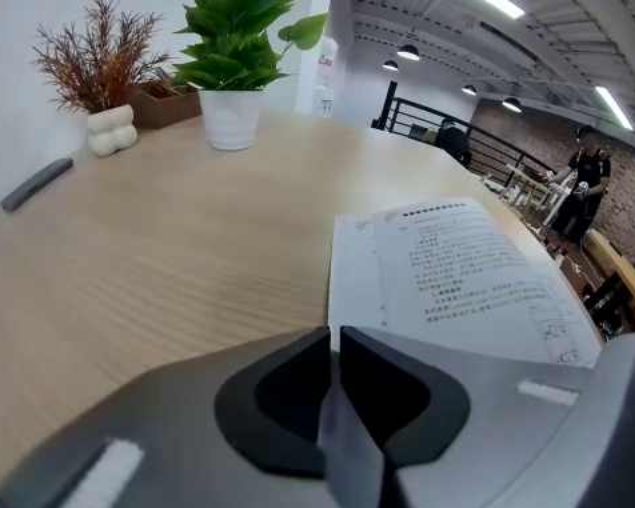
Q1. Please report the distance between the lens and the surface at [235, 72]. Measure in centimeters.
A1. 19.9

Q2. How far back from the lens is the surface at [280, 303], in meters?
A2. 0.131

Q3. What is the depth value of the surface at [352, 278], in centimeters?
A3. 14.9

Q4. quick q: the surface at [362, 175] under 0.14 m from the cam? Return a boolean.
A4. False

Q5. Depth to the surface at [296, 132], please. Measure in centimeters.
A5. 43.3

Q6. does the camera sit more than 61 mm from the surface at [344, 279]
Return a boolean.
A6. True

